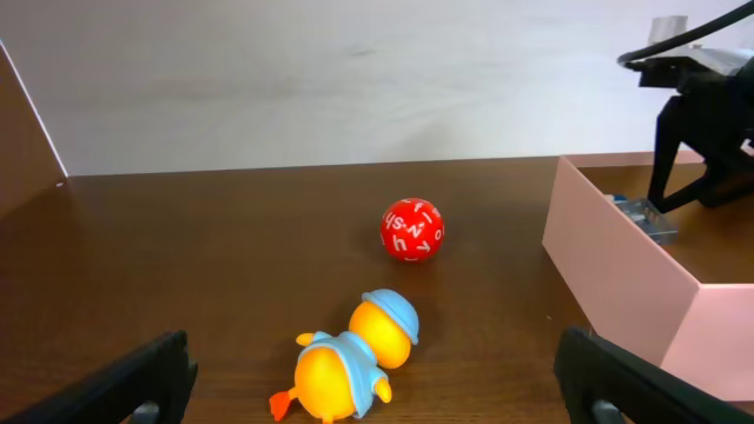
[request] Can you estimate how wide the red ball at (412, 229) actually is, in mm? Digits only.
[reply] 62
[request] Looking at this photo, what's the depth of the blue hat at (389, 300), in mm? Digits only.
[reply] 288
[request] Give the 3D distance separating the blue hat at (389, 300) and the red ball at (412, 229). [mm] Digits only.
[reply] 100
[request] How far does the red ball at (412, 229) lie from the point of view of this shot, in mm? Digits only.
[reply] 371
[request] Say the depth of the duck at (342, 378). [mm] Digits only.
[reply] 239
